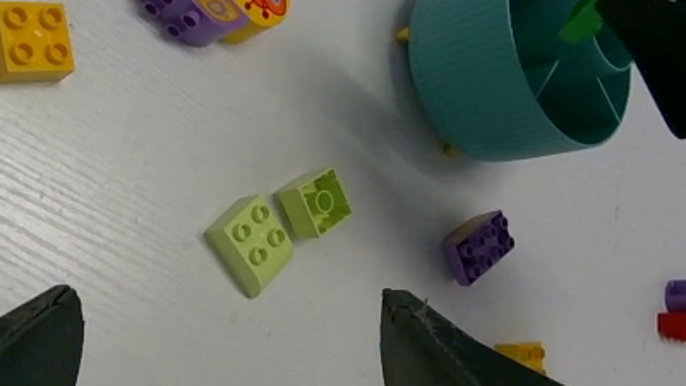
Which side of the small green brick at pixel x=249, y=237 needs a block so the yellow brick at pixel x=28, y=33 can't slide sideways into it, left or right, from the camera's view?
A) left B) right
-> A
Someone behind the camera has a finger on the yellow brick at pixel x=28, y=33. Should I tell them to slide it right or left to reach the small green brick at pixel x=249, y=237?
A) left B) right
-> B
